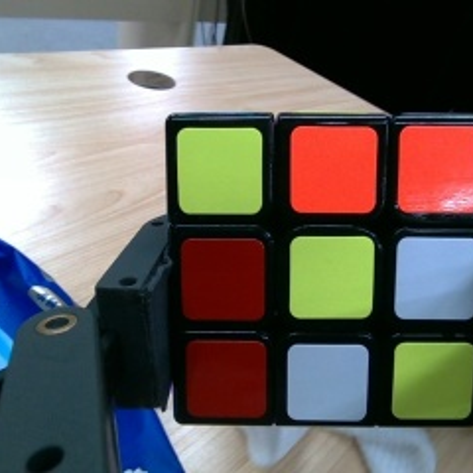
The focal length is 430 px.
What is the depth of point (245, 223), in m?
0.083
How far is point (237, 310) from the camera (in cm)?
8.4
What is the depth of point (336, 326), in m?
0.084
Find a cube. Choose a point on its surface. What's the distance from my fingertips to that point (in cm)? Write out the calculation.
Where the fingertips would meet: pixel (309, 244), depth ≈ 11.2 cm
Cube: pixel (330, 269), depth ≈ 8.3 cm
Forward = object depth - fingertip depth = 8.3 - 11.2 = -2.9 cm
Right of the fingertips ≈ 0.1 cm
Down from the fingertips ≈ 0.4 cm
Total distance = sqrt(forward^2 + right^2 + down^2) = sqrt((-2.9)^2 + 0.1^2 + 0.4^2) = 2.9 cm
